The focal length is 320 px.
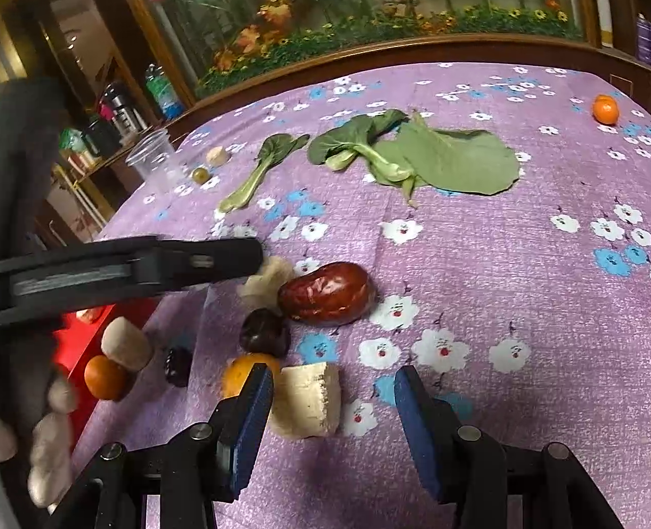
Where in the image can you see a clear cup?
(153, 158)

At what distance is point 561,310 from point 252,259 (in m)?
0.159

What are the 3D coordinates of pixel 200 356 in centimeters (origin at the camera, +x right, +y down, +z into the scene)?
(-7.8, 5.6, 17.7)

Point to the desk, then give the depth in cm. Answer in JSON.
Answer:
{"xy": [567, 372], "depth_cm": 10.6}

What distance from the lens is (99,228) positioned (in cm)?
183.3

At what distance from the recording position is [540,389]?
0.351 feet

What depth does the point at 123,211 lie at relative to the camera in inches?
17.28

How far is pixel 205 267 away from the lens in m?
0.121

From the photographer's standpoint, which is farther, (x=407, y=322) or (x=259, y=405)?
(x=407, y=322)

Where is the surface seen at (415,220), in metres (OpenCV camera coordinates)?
(0.060, -0.030, 0.205)

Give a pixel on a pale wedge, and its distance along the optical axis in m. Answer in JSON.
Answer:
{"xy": [306, 398], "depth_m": 0.116}

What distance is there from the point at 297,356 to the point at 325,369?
4.2cm

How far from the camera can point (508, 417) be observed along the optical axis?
0.344ft

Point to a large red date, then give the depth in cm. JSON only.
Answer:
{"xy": [327, 293], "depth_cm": 15.3}

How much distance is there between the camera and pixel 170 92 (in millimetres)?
1199

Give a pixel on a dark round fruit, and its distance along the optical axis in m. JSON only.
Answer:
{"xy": [265, 331], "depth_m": 0.156}

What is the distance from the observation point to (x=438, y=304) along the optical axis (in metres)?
0.155

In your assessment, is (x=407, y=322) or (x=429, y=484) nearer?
(x=429, y=484)

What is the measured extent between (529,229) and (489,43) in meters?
1.114

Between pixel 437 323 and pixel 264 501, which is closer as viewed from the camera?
pixel 264 501

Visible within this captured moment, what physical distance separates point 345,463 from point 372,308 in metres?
0.084

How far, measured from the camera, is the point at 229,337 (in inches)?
7.00

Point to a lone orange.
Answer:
[606,109]
